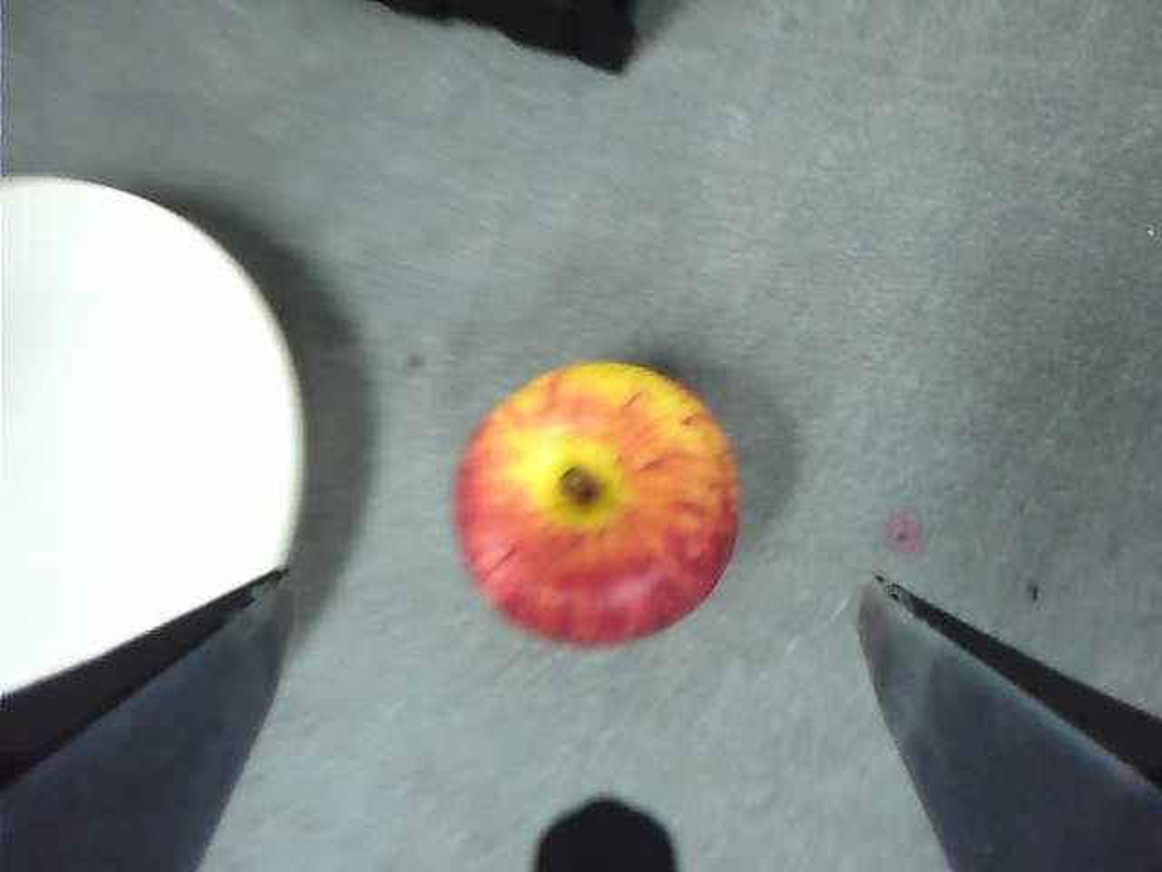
**Can I get the width of the apple (millimetres)?**
67

